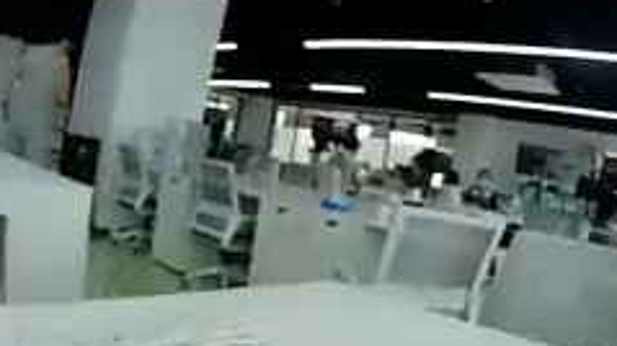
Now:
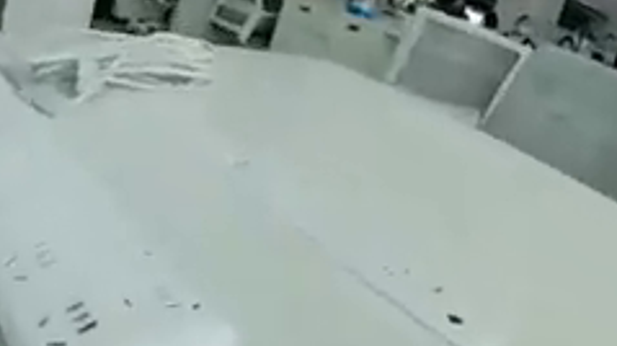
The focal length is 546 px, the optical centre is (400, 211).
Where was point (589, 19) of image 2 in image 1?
[545, 158]
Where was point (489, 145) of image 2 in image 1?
[495, 338]
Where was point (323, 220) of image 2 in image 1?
out of view
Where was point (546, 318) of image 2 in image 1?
out of view
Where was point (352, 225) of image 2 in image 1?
out of view
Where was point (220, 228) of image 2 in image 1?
out of view
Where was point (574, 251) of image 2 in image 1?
out of view
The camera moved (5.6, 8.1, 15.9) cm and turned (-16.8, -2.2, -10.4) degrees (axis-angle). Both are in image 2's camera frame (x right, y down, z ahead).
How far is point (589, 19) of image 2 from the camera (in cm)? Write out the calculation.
In image 1: (545, 158)
Lens distortion: too large to triangulate
Depth ≈ 440.7 cm
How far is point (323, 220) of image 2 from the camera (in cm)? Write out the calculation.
In image 1: out of view, so can't triangulate
Depth ≈ 41.5 cm
